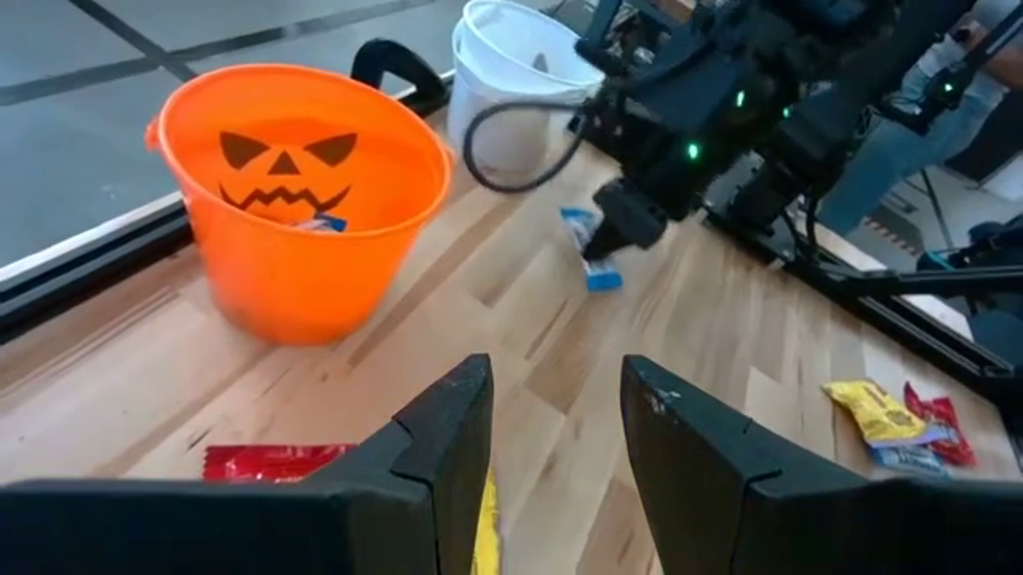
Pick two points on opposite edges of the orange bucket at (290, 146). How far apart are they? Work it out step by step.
Real span: about 15.5 cm
Edges: (214, 294), (349, 79)
Span in pixels = sqrt((349 - 214)^2 + (294 - 79)^2) = 254 px
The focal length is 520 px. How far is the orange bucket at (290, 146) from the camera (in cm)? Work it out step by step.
Distance = focal length * real span / span in pixels = 520 * 15.5 / 254 = 31.7 cm
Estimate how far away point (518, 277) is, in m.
0.44
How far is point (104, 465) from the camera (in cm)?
24.7
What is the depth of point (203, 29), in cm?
194.6
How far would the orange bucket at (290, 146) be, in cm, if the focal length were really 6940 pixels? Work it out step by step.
Distance = focal length * real span / span in pixels = 6940 * 15.5 / 254 = 423.5 cm
